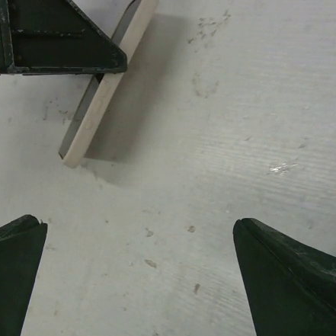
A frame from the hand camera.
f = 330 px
- the case at (102, 107) side relative to gripper (left/right): Left.
- jaw tips to the case at (102, 107) forward along the gripper's axis: 11.5 cm.
